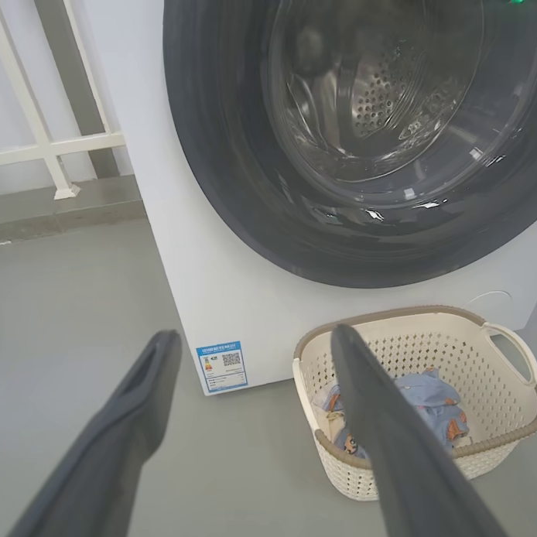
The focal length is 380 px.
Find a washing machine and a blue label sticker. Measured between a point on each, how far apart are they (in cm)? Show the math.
Washing machine: at (367, 134), depth ≈ 47.7 cm
Blue label sticker: at (220, 357), depth ≈ 57.3 cm
Offset in the image plane ≈ 35.8 cm
Depth offset = 57.3 - 47.7 = 9.6 cm
Distance = √(offset in the image plane² + depth offset²) = √(35.8² + 9.6²) = 37.1 cm
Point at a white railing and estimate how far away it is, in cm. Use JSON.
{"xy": [47, 149], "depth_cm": 109.0}
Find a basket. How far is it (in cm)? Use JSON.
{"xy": [425, 337], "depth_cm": 60.0}
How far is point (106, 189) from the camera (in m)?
1.21
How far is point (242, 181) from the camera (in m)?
0.39
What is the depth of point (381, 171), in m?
0.50
